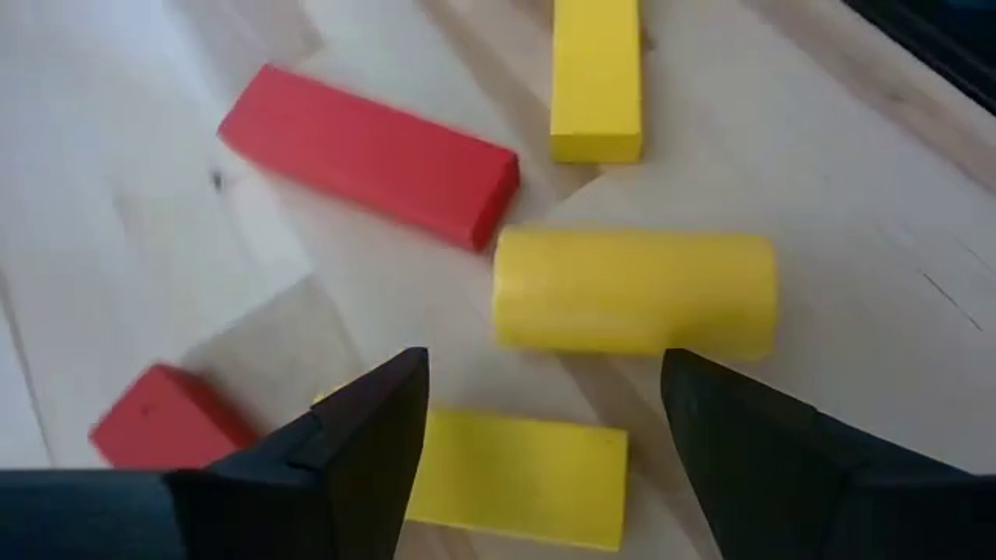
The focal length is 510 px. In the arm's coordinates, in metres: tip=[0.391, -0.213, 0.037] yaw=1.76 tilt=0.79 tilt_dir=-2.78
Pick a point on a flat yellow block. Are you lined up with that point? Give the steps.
Flat yellow block: pixel (517, 470)
Spot straight below the gripper: (556, 395)
Offset right in the picture ~ -0.008 m
Offset up in the picture ~ -0.019 m
Picture right, in the arm's axes = (cos(yaw), sin(yaw)) = (cos(1.76), sin(1.76)) = (-0.188, 0.982)
Picture up, in the arm's axes = (-sin(yaw), cos(yaw)) = (-0.982, -0.188)
Move = offset right * picture right + offset up * picture up = -0.008 * (-0.188, 0.982) + (-0.019) * (-0.982, -0.188) = (0.020, -0.004) m
Target = tip + move = (0.391, -0.213) + (0.020, -0.004) = (0.411, -0.217) m
Distance to move = sqrt(0.020**2 + (-0.004)**2) = 0.02040 m
Lined up (within 0.02 m)? 0.02040 >= 0.02, so no
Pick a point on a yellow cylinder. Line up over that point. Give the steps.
Yellow cylinder: pixel (637, 291)
Spot straight below the gripper: (556, 395)
Offset right in the picture ~ 0.020 m
Offset up in the picture ~ 0.015 m
Picture right, in the arm's axes = (cos(yaw), sin(yaw)) = (cos(1.76), sin(1.76)) = (-0.188, 0.982)
Picture up, in the arm's axes = (-sin(yaw), cos(yaw)) = (-0.982, -0.188)
Move = offset right * picture right + offset up * picture up = 0.020 * (-0.188, 0.982) + 0.015 * (-0.982, -0.188) = (-0.018, 0.017) m
Target = tip + move = (0.391, -0.213) + (-0.018, 0.017) = (0.373, -0.196) m
Distance to move = sqrt((-0.018)**2 + 0.017**2) = 0.025 m
Lined up already (within 0.02 m)? 0.025 >= 0.02, so no
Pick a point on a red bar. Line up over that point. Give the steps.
Red bar: pixel (369, 151)
Spot straight below the gripper: (556, 395)
Offset right in the picture ~ -0.048 m
Offset up in the picture ~ 0.066 m
Picture right, in the arm's axes = (cos(yaw), sin(yaw)) = (cos(1.76), sin(1.76)) = (-0.188, 0.982)
Picture up, in the arm's axes = (-sin(yaw), cos(yaw)) = (-0.982, -0.188)
Move = offset right * picture right + offset up * picture up = -0.048 * (-0.188, 0.982) + 0.066 * (-0.982, -0.188) = (-0.056, -0.060) m
Target = tip + move = (0.391, -0.213) + (-0.056, -0.060) = (0.335, -0.273) m
Distance to move = sqrt((-0.056)**2 + (-0.060)**2) = 0.082 m
Lined up already (within 0.02 m)? 0.082 >= 0.02, so no
